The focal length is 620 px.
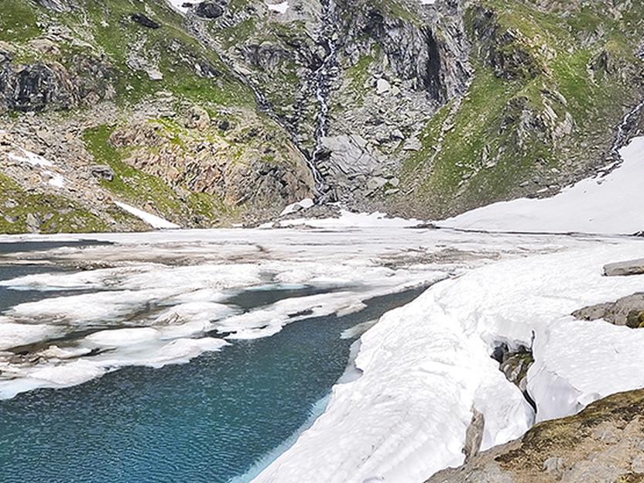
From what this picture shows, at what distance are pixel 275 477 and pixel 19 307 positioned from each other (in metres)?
28.7

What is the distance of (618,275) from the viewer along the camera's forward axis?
29.7 meters

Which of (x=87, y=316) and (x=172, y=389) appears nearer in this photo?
(x=172, y=389)

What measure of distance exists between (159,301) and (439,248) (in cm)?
4318

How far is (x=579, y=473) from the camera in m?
10.4

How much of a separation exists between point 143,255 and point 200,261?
27.9 ft

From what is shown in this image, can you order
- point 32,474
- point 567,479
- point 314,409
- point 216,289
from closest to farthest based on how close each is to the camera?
point 567,479
point 32,474
point 314,409
point 216,289

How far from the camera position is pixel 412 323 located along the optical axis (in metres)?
29.9

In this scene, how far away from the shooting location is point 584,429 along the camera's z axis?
39.9 feet

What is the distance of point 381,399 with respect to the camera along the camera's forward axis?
18.8m

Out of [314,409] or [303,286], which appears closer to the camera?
[314,409]

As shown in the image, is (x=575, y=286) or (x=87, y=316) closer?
(x=575, y=286)

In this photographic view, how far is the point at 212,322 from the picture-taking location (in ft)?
114

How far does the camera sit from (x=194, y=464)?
17900mm

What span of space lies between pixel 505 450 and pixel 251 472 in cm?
750

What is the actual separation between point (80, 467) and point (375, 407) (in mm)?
8347

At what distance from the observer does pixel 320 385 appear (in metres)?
24.4

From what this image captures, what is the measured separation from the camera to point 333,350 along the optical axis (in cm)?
2951

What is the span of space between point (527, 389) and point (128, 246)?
67751 mm

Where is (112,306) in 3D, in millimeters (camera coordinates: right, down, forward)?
(-12465, 3890, 38615)

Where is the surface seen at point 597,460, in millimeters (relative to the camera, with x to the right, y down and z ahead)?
(4911, 3898, 10658)

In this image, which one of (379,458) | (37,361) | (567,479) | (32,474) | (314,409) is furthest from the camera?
(37,361)

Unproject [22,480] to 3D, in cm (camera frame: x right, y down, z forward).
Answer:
(-783, 630, 1714)
